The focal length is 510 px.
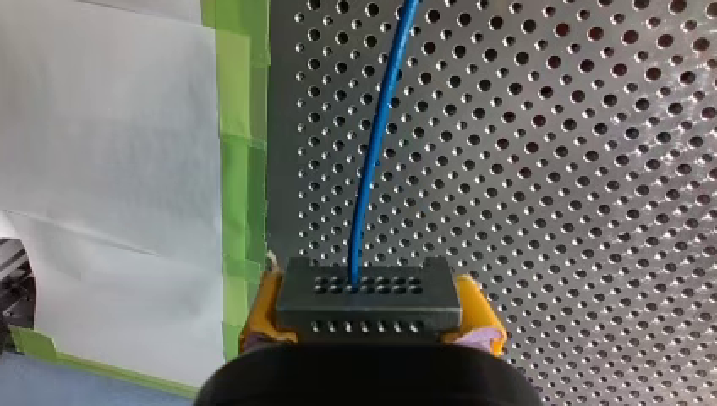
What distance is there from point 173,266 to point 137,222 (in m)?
0.055

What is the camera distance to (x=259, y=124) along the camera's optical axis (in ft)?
1.316

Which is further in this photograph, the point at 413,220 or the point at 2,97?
the point at 2,97

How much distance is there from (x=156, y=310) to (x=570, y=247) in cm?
42.8

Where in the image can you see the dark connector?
(367, 296)

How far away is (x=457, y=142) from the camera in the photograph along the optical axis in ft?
1.222

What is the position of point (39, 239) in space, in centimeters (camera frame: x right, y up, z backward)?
(-36.4, -2.5, -57.9)

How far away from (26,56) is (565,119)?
1.412ft

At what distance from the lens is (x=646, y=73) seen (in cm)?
32.2

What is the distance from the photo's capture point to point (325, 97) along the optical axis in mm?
376

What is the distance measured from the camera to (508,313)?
446 millimetres

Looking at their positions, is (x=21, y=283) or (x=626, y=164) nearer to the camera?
(x=626, y=164)

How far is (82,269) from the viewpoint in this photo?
1.884 feet

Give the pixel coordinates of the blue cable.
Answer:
[369,159]

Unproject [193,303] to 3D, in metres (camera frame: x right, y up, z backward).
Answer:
(-0.176, -0.091, -0.536)

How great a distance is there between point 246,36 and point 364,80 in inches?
3.57

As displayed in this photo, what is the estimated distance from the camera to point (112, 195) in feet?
1.622

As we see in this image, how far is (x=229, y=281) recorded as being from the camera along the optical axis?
0.505m
